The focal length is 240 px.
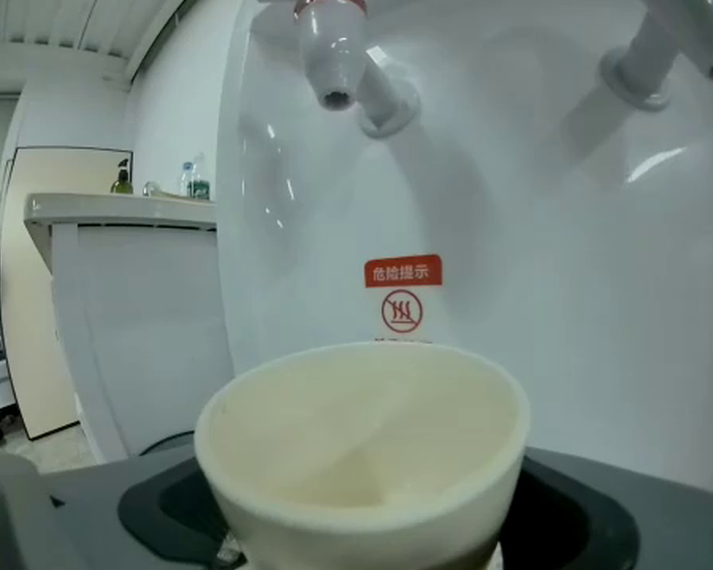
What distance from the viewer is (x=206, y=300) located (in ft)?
1.810

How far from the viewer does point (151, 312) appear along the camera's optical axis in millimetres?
426

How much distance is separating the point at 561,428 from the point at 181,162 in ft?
4.177

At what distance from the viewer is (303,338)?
0.127m

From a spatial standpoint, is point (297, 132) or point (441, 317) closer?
point (441, 317)

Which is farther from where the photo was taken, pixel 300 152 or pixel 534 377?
pixel 300 152

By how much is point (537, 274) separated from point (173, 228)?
0.644 metres

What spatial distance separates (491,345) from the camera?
0.260 ft

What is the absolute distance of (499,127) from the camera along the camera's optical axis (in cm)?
7.5

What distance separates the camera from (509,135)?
0.243 feet

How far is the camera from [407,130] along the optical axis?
94 mm

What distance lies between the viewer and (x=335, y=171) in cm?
11.2

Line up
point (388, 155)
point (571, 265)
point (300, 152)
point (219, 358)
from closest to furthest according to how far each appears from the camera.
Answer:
point (571, 265) → point (388, 155) → point (300, 152) → point (219, 358)

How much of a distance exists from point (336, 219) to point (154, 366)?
0.570 meters

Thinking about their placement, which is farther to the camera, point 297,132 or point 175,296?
point 175,296

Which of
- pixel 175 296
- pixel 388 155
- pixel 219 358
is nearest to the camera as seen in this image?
pixel 388 155

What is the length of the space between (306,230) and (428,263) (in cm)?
6.3

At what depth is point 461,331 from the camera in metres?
0.085

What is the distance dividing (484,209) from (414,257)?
0.103 feet

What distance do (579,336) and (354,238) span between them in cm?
9.6

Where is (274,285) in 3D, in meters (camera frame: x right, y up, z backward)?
(-0.045, 0.000, -0.129)

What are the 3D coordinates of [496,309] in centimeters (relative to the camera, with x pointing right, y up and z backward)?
(5.0, -0.8, -7.9)

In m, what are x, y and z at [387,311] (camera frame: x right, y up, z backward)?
(0.013, -0.011, -0.100)
